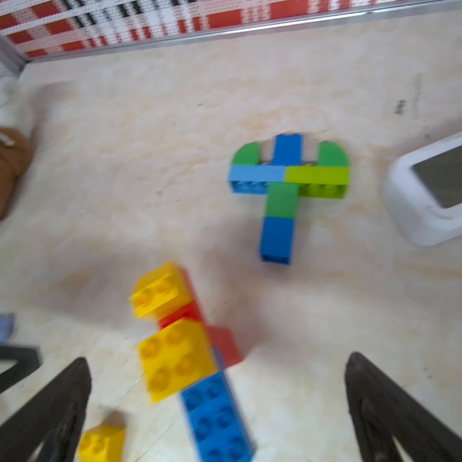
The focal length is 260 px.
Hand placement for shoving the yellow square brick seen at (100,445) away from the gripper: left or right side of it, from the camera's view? Right
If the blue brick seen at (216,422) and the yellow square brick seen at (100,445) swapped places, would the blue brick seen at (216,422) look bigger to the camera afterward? No
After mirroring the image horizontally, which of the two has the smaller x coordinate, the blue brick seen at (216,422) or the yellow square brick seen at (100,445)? The blue brick
